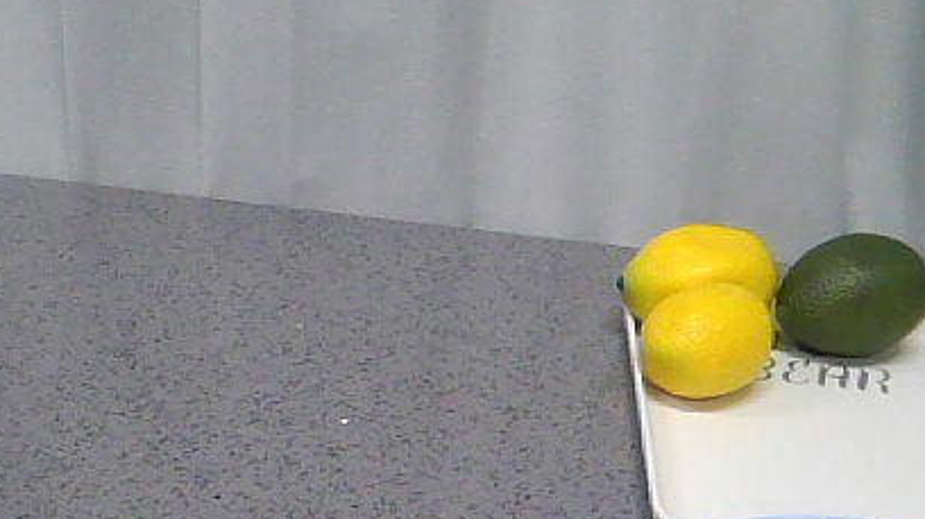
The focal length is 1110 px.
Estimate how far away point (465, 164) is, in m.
0.742
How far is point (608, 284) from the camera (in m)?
0.695
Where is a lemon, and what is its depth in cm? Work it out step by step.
Position in the image: (708, 336)
Edge pixels: (640, 341), (771, 341)
Size in pixels = 771 − 640 = 131 px
Actual size ≈ 6.4 cm
Distance = focal length × actual size ÷ size in pixels = 1110 × 6.4 ÷ 131 = 54.2 cm
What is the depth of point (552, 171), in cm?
74.2
